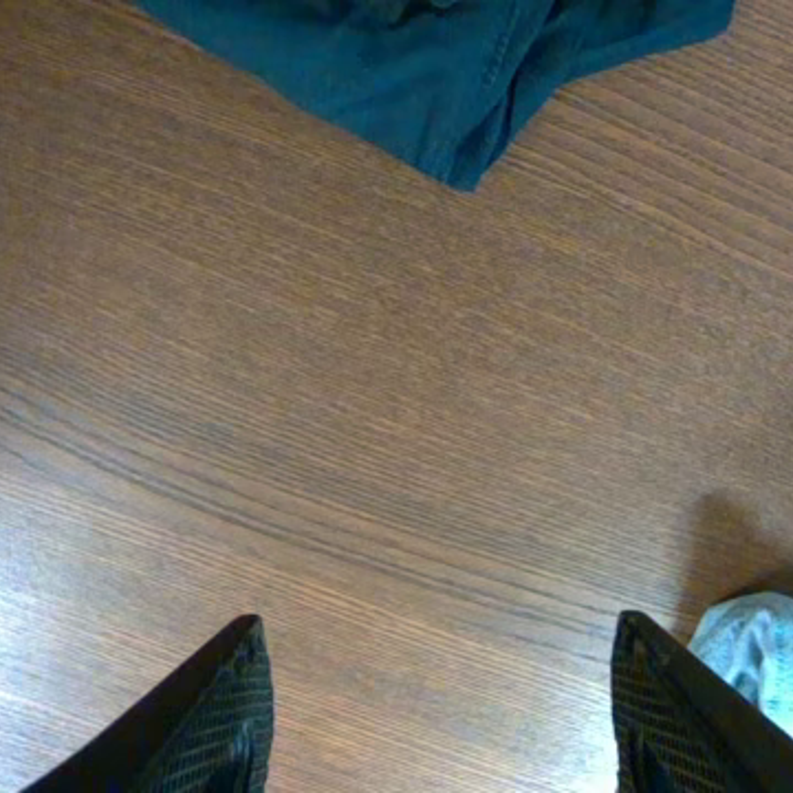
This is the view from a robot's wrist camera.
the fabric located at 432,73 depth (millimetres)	215
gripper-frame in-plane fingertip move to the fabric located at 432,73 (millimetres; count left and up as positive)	(+4, +65)
